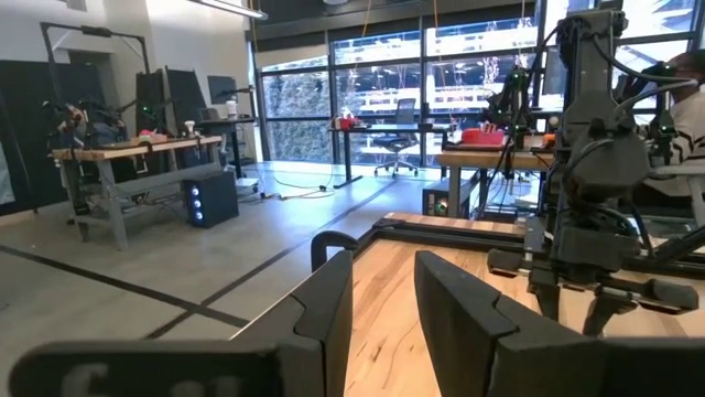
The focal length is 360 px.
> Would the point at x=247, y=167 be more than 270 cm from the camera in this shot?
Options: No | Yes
Yes
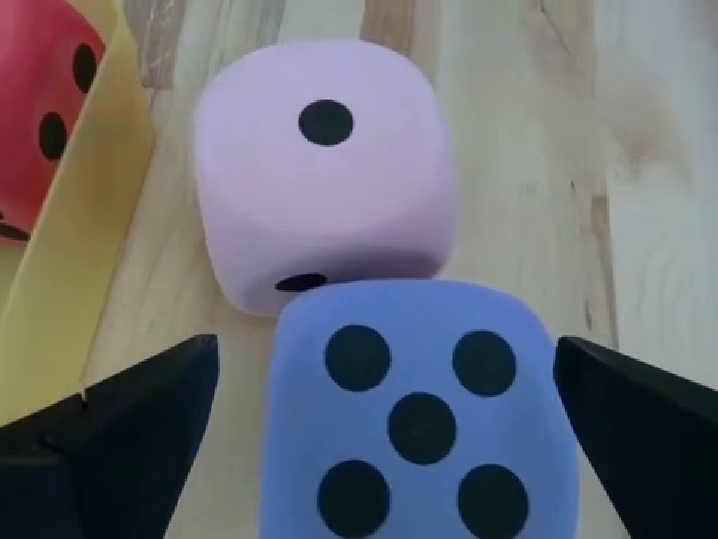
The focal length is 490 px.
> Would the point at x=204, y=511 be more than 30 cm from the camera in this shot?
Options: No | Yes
No
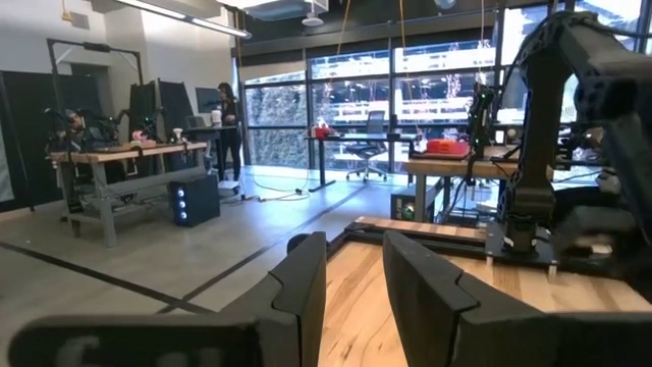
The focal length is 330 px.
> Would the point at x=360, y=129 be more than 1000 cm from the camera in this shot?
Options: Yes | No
No
